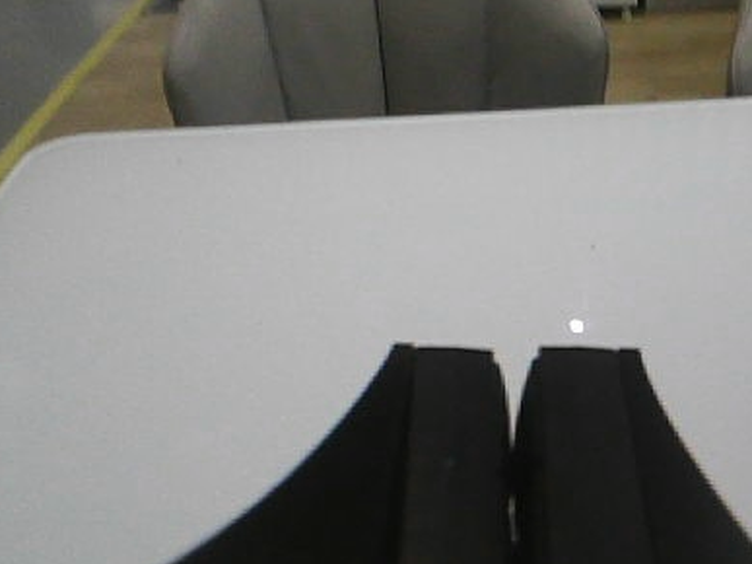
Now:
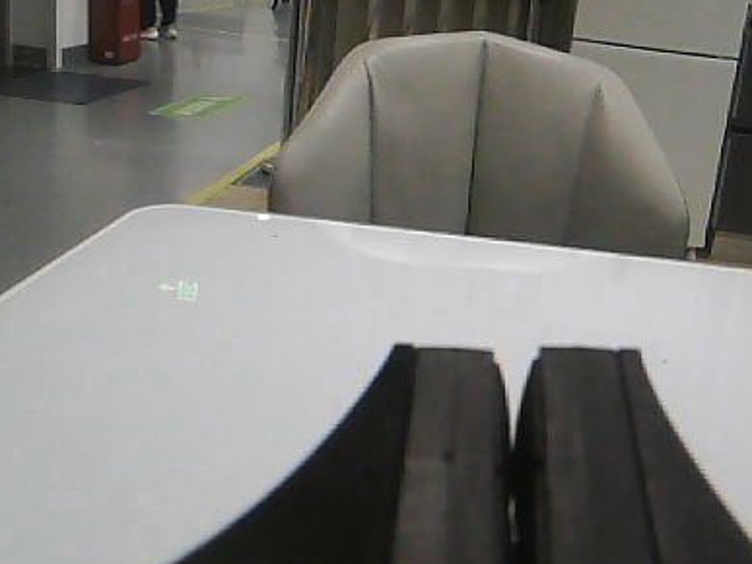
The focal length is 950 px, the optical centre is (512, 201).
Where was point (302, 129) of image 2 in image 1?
[185, 12]
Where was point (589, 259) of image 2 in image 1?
[509, 121]
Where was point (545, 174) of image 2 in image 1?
[453, 12]
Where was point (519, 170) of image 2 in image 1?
[427, 11]
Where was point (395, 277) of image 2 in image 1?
[312, 189]
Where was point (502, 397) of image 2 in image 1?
on the gripper
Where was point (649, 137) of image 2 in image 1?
out of view
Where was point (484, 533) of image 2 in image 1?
on the gripper
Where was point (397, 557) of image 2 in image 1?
on the gripper
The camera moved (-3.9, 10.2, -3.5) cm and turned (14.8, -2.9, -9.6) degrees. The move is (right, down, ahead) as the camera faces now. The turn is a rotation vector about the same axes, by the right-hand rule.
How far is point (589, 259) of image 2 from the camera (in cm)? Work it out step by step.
In image 1: (509, 121)
Lens distortion: small
With the camera's turn undone = (509, 121) rotated by (-14.8, 2.9, 9.6) degrees = (550, 372)
Disparity in y = 372 - 259 = 113 px
Pixels from centre = 372 - 201 = 171 px
Depth = (focal length * move down - pixels from centre * move ahead) / disparity = (950 * 10.2 - 171 * (-3.5)) / 113 = (9690 - (-598.5)) / 113 = 10288.5 / 113 = 91.0 cm
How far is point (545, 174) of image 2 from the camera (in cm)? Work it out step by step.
In image 1: (453, 12)
Lens distortion: small
With the camera's turn undone = (453, 12) rotated by (-14.8, 2.9, 9.6) degrees = (513, 256)
Disparity in y = 256 - 174 = 82 px
Pixels from centre = 256 - 201 = 55 px
Depth = (focal length * move down - pixels from centre * move ahead) / disparity = (950 * 10.2 - 55 * (-3.5)) / 82 = (9690 - (-192.5)) / 82 = 9882.5 / 82 = 120.5 cm
